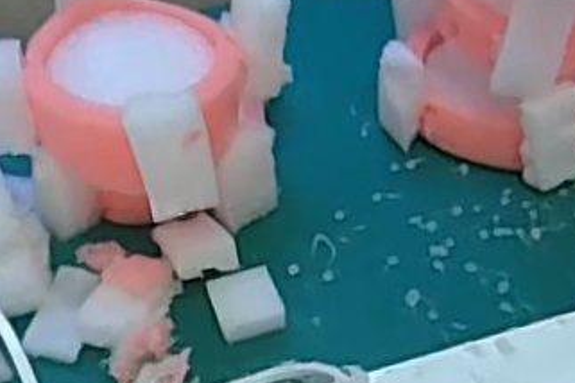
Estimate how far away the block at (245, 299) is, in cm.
48.8
